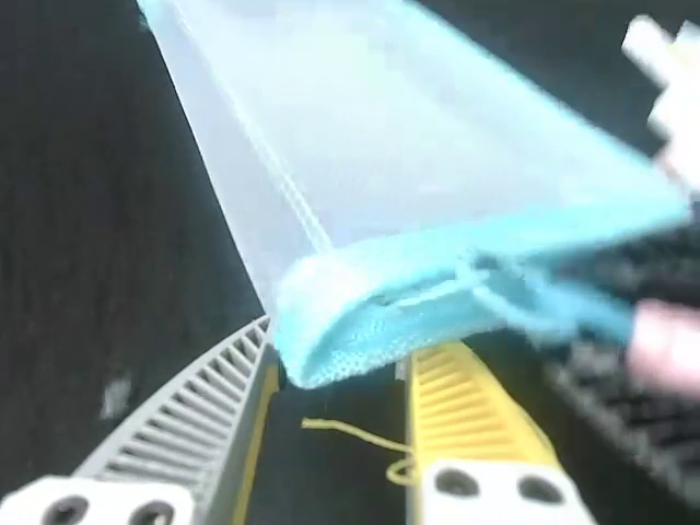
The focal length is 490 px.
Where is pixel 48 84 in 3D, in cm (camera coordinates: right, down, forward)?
(-19.4, -11.6, 32.0)

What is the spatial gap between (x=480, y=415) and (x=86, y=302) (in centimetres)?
20.6

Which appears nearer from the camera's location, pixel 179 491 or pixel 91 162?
pixel 179 491

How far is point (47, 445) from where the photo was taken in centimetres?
20.6

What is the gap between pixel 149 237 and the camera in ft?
0.824

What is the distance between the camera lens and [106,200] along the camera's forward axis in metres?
0.264

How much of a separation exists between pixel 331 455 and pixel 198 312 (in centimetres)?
8.8

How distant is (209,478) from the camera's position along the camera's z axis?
0.284ft

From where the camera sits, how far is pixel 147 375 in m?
0.217

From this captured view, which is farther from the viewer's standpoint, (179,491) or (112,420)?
(112,420)

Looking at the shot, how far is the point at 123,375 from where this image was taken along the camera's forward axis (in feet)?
0.715

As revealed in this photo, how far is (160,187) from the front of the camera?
0.882 feet

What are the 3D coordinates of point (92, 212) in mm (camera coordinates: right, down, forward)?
(-134, -27, 260)

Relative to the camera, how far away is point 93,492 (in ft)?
0.246

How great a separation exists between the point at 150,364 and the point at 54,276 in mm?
72

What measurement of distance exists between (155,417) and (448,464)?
0.180 feet

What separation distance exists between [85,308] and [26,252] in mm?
48

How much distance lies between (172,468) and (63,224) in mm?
212

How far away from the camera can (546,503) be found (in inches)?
3.06

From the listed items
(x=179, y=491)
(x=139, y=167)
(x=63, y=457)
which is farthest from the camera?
(x=139, y=167)

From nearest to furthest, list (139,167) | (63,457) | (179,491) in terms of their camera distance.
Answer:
1. (179,491)
2. (63,457)
3. (139,167)

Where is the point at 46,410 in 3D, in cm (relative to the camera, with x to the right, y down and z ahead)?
(-13.0, 6.3, 21.3)
